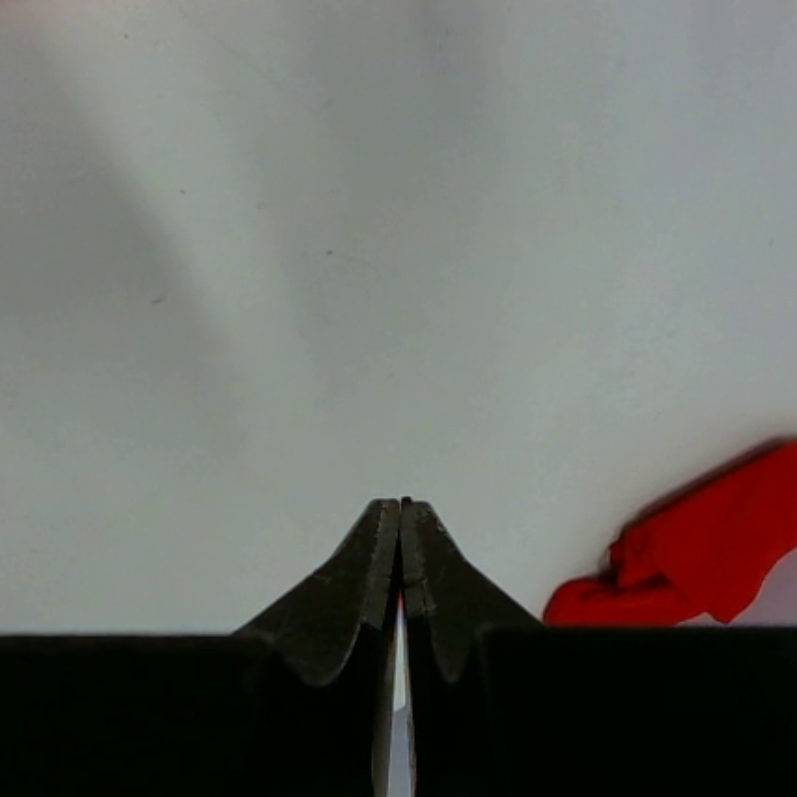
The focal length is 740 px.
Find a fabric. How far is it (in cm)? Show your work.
Pixel: (699, 557)
Edge pixels: (698, 487), (757, 591)
Size in pixels = √((757 - 698)² + (591 - 487)²) = 120 px
Actual size ≈ 8.7 cm
Distance = focal length · actual size / size in pixels = 740 · 8.7 / 120 = 53.6 cm
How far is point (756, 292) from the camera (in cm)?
43.3
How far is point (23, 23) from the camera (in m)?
0.204
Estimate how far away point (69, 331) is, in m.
0.265
